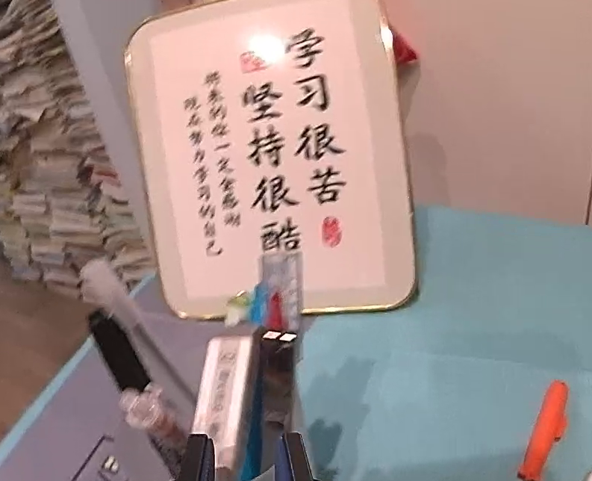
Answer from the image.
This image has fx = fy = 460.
camera range to the spot at pixel (516, 110) - 512 mm
line length the spot at pixel (206, 220) to the spot at pixel (516, 110) - 412 mm
sensor-to-spot at pixel (454, 378) distance - 261 mm
nearer to lens (the spot at pixel (208, 93) / the spot at pixel (463, 180)) - the spot at pixel (208, 93)
distant one of the spot at pixel (442, 435), the spot at pixel (206, 220) - the spot at pixel (206, 220)
viewer distance to the spot at pixel (340, 438) - 239 mm
line length the spot at pixel (340, 438) to the spot at pixel (463, 180) - 454 mm
